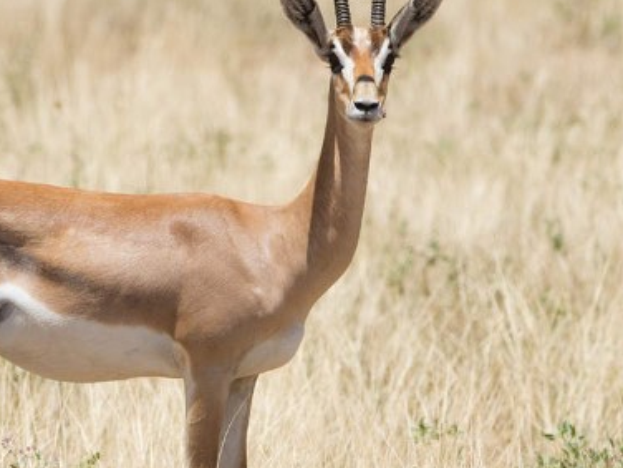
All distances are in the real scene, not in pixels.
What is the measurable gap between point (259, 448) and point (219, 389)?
2.26 meters

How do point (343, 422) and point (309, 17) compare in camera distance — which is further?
point (343, 422)

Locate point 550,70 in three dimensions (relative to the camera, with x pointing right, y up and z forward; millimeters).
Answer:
(1579, 1077, 22314)

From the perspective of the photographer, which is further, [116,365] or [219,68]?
[219,68]

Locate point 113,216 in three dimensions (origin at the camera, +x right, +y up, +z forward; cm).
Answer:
(-56, 5, 950)

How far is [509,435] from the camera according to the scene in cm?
1243

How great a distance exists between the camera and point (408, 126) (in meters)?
20.2

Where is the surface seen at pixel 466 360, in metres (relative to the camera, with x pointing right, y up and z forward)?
(0.62, -0.50, 13.42)

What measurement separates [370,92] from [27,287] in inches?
45.5

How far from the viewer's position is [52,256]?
9.31 metres

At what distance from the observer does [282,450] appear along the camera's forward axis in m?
11.4

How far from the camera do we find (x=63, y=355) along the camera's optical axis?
369 inches

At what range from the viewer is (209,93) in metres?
21.1

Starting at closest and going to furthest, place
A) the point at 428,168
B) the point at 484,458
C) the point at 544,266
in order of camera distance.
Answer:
the point at 484,458 → the point at 544,266 → the point at 428,168

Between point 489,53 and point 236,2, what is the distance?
10.4 ft

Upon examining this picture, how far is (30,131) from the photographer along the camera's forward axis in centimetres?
1900

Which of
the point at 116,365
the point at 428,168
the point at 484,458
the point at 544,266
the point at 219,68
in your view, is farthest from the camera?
the point at 219,68

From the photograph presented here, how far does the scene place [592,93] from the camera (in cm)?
2105

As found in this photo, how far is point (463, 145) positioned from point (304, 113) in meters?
2.20

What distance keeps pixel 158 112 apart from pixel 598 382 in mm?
7593

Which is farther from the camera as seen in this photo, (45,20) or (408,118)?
(45,20)

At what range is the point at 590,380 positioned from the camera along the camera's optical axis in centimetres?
1274

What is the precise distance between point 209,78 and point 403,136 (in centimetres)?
237
